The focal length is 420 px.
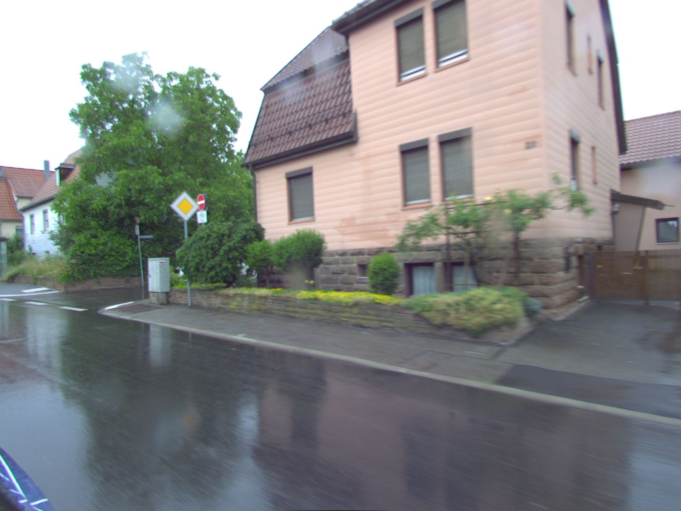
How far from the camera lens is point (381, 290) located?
901 centimetres

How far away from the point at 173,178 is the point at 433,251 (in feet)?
48.7

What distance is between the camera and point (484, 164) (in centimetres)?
843

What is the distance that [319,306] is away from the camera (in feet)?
28.4

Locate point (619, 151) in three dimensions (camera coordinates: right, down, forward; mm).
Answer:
(9081, -3274, 13768)

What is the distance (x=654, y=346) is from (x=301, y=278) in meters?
8.48

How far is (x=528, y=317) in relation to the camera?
6170 mm

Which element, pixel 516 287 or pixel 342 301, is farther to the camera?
pixel 342 301

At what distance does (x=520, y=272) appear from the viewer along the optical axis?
7.09m

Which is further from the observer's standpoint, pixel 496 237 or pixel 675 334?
pixel 675 334

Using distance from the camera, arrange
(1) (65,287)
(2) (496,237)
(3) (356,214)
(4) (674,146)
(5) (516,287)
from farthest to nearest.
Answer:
(1) (65,287)
(4) (674,146)
(3) (356,214)
(2) (496,237)
(5) (516,287)

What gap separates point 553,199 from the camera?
6.48 m

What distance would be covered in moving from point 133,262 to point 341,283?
1335cm

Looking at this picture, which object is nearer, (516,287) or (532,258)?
(516,287)

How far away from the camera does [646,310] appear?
864 cm

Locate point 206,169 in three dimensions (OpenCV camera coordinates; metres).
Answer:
(-7.13, -4.45, 22.60)

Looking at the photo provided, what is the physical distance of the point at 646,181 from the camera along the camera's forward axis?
16240mm

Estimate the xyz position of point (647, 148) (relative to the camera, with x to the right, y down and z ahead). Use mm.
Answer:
(12095, -4092, 16710)

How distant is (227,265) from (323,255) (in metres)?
2.58

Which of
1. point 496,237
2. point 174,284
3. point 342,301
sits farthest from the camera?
point 174,284

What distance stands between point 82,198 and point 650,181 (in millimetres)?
23814

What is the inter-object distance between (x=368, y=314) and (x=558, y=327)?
127 inches

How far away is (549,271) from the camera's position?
768cm
